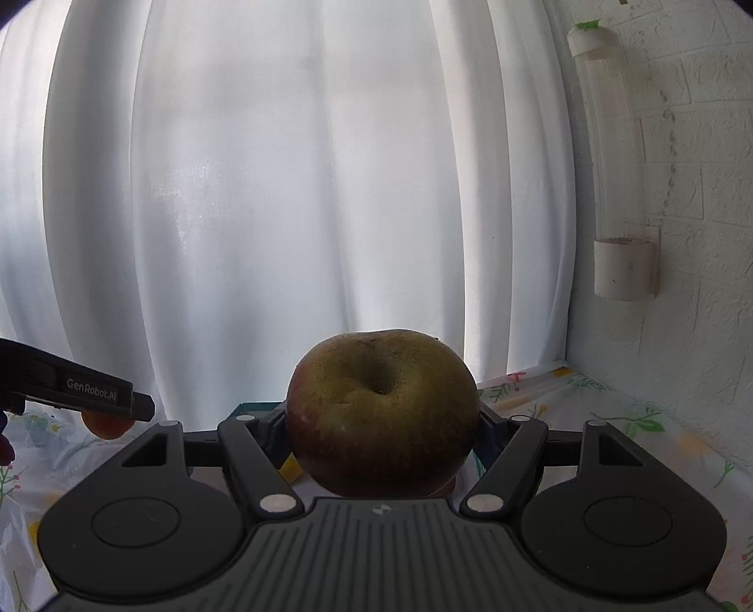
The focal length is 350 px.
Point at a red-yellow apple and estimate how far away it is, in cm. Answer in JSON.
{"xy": [382, 408], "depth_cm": 9.5}
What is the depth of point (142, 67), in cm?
30.9
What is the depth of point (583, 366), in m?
0.587
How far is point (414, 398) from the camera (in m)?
0.098
